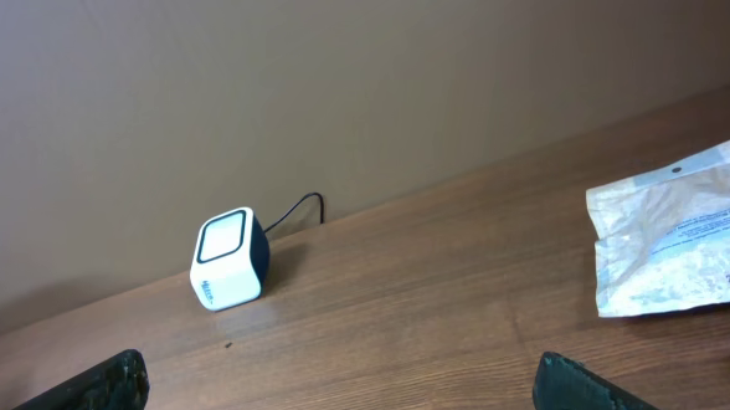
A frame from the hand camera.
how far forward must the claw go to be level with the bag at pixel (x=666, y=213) 22.6 centimeters.
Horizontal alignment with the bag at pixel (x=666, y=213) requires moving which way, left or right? Right for the bag at pixel (x=666, y=213).
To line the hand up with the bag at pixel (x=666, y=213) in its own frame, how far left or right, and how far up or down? The gripper should go 26.0 centimeters right and 5.5 centimeters down.
